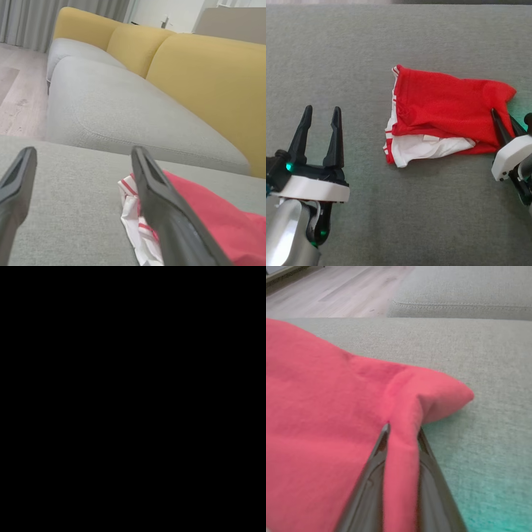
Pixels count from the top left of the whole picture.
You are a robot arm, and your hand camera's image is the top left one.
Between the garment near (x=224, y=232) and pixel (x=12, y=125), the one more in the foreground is the garment near (x=224, y=232).
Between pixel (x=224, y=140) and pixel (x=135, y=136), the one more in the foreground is pixel (x=135, y=136).
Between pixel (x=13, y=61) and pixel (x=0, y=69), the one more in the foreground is pixel (x=0, y=69).
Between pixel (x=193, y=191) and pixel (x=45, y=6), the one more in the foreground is pixel (x=193, y=191).
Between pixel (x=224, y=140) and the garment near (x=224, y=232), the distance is 625 mm.
